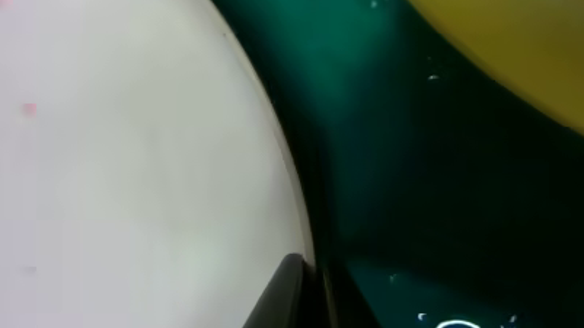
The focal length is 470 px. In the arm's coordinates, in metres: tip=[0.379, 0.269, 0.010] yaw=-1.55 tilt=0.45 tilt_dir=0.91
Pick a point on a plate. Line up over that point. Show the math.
Plate: at (77, 216)
Spot straight below the gripper: (334, 249)
Error right in the image ≈ -0.071 m
Error up in the image ≈ -0.001 m
Image right, in the arm's axes = (cos(yaw), sin(yaw)) = (cos(-1.55), sin(-1.55)) = (0.021, -1.000)
Image up, in the arm's axes = (-sin(yaw), cos(yaw)) = (1.000, 0.021)
Move = error right × image right + error up × image up = -0.071 × (0.021, -1.000) + (-0.001) × (1.000, 0.021) = (-0.002, 0.071) m
Target = tip + move = (0.379, 0.269) + (-0.002, 0.071) = (0.377, 0.340) m
Distance to move = √((-0.002)² + 0.071²) = 0.071 m
Lined up already (within 0.02 m)? 0.071 ≥ 0.02, so no
